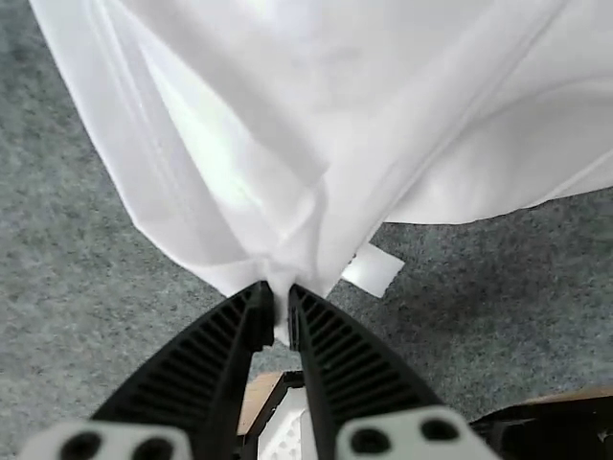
### does the point at [435, 312] sit closer to the lens than the white shirt at pixel [316, 124] does
Write 1 for yes and 0 for no.
0

### How far is the point at [456, 105] from me, looking through this camera?
The camera sees the point at [456, 105] at a depth of 151 mm.

### Estimate depth: the point at [450, 439].
The distance from the camera to the point at [450, 439] is 73 mm.

### Which one's nearer, the point at [131, 31] or the point at [429, 250]?
Of the point at [131, 31] and the point at [429, 250], nearest the camera position is the point at [131, 31].

### Checking: how far is the point at [147, 173] from my camera right now?
The point at [147, 173] lies at roughly 157 mm from the camera.

